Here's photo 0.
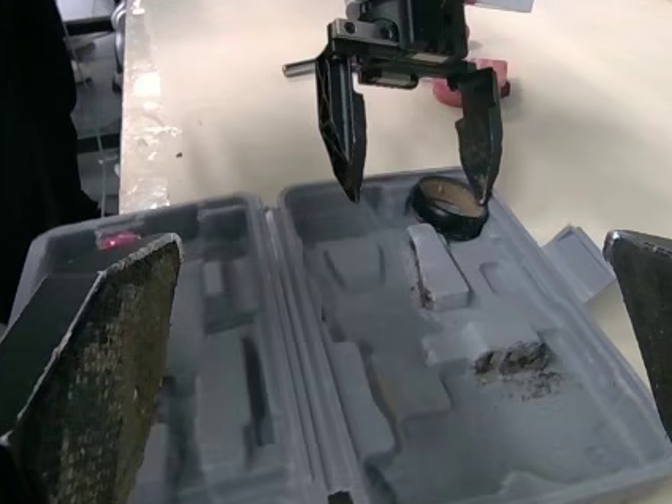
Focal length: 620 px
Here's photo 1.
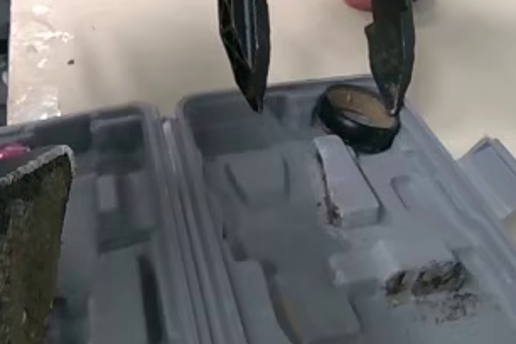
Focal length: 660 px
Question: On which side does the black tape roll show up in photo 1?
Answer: Right.

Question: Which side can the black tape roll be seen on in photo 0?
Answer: Right.

